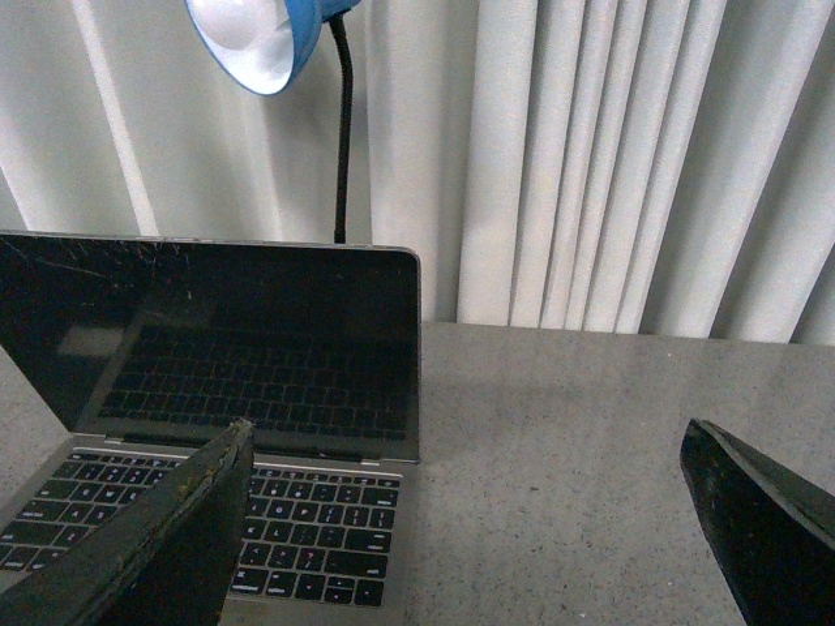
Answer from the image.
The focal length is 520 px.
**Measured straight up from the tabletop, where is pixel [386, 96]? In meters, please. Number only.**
0.26

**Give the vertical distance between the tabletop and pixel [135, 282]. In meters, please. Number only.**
0.19

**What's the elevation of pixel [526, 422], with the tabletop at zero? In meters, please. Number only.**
0.00

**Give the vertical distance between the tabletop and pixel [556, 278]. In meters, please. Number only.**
0.07

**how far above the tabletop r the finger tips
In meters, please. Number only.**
0.26

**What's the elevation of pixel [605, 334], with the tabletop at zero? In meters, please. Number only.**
0.00

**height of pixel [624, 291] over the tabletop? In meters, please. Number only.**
0.05

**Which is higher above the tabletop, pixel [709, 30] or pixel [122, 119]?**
pixel [709, 30]

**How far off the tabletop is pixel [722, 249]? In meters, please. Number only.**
0.11

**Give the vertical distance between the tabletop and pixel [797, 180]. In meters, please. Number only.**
0.18

